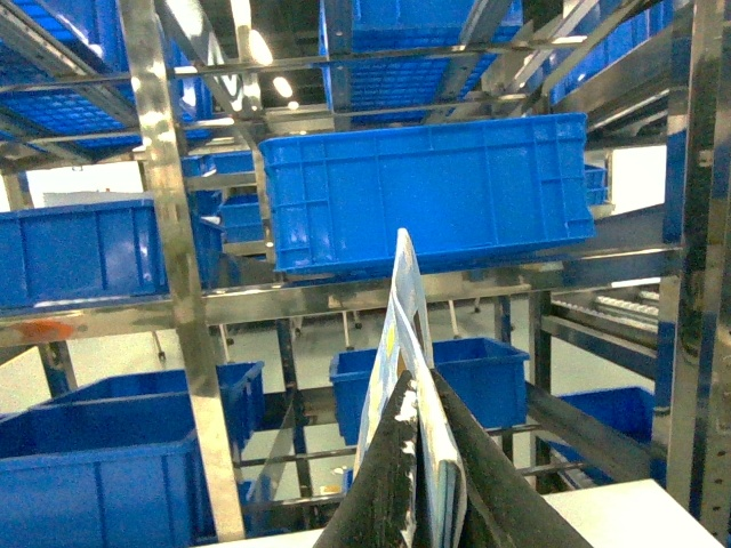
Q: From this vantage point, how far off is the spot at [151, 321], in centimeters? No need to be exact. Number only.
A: 56
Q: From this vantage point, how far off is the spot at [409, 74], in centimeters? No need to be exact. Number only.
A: 93
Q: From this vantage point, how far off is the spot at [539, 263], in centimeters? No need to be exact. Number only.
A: 58
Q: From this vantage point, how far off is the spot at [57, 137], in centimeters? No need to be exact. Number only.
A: 97
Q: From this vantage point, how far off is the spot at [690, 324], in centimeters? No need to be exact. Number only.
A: 63
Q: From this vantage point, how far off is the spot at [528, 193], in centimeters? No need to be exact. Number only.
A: 58
